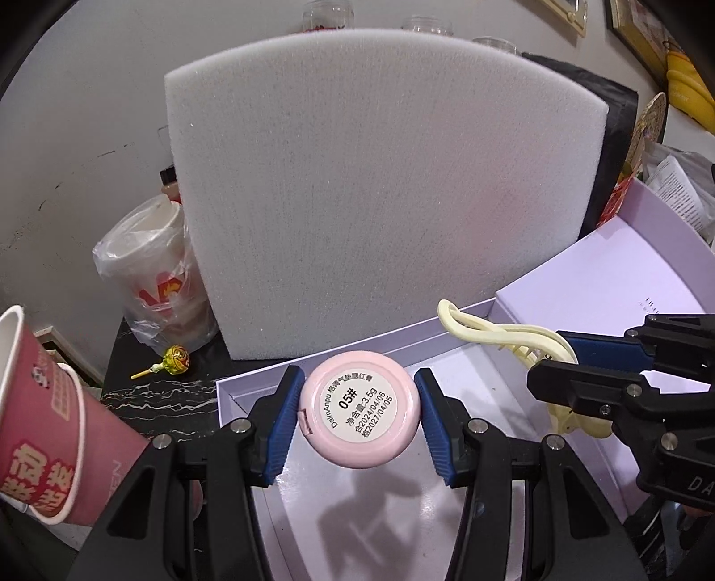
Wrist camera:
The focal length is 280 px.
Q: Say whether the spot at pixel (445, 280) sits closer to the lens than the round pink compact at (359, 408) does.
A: nope
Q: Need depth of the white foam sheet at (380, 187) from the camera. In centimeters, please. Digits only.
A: 15.9
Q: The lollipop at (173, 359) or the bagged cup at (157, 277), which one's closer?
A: bagged cup
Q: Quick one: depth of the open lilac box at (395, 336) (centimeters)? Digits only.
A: 18.8
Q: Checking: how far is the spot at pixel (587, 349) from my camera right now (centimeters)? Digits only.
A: 9.2
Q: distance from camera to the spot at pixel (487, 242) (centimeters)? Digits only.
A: 19.1
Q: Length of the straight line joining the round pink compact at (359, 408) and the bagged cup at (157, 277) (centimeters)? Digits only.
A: 18.8
